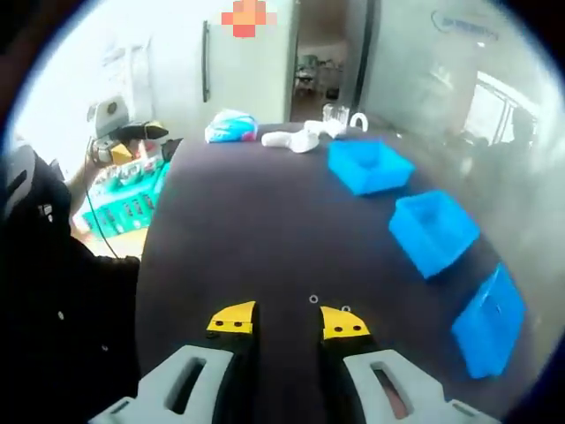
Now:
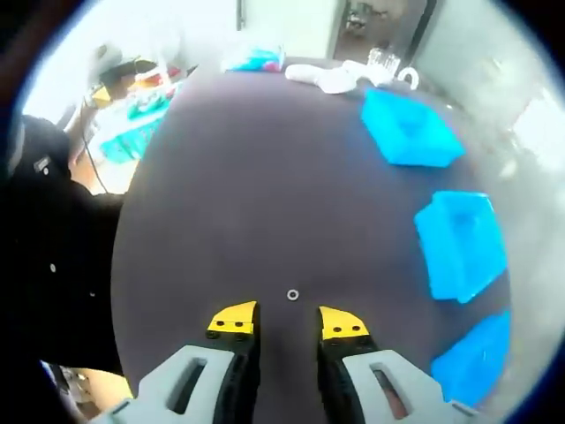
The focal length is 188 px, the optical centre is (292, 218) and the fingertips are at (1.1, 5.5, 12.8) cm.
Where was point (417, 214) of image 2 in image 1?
[389, 223]
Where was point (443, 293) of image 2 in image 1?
[430, 271]
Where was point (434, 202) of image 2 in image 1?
[398, 208]
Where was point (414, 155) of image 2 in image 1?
[375, 182]
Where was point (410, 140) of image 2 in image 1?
[370, 171]
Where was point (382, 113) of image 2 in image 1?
[343, 157]
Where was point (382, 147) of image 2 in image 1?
[348, 183]
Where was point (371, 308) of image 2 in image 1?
[365, 302]
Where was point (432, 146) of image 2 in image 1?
[388, 171]
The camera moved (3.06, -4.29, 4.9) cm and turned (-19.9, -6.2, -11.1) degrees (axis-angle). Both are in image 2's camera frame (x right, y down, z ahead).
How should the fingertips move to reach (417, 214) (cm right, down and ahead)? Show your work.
Same point in image 1: (389, 223)
Lens distortion: too large to triangulate
Estimated depth ≈ 19.3 cm
Right of the camera ≈ 15.2 cm
Down from the camera ≈ -0.5 cm
Offset = (right, down, depth) - fingertips = (15.2, -0.5, 19.3) - (1.1, 5.5, 12.8) = (14.1, -6.0, 6.5) cm
If I closed now, would that point be between the fingertips? no
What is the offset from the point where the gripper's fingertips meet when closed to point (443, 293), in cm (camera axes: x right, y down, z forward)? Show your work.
Same point in image 1: (430, 271)
Lens distortion: large, but it has little effect on this depth
Without the rotation = (430, 271) rotated by (19.9, 6.2, 11.1) degrees = (447, 234)
Parallax in y = 234 - 293 = -59 px
Pixels from centre = 234 - 218 = 16 px
Depth = (focal length × move down - pixels from centre × move ahead) / parallax = (188 × (-4.29) - 16 × 4.9) / (-59) = (-806.52 - 78.4) / (-59) = -884.92 / (-59) = 15.0 cm
Right of the camera ≈ 17.4 cm
Down from the camera ≈ 8.7 cm
Offset = (right, down, depth) - fingertips = (17.4, 8.7, 15.0) - (1.1, 5.5, 12.8) = (16.3, 3.2, 2.2) cm
If I closed now, would that point be between the fingertips? no
